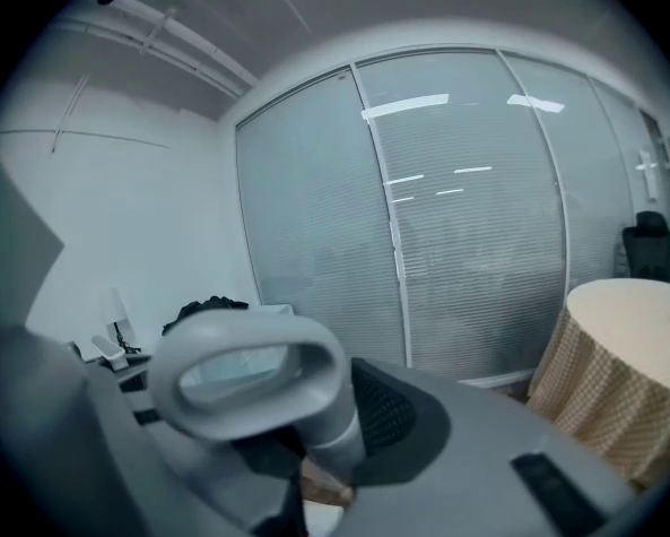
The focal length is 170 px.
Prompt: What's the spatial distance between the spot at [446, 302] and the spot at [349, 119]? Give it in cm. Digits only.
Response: 123.6

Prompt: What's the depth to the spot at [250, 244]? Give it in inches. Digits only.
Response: 49.7

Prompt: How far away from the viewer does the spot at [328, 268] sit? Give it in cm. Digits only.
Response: 106.1

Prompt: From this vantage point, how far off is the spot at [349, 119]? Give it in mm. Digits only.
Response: 849

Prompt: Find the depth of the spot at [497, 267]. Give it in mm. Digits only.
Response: 699

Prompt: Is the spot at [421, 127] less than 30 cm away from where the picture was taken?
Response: Nope.

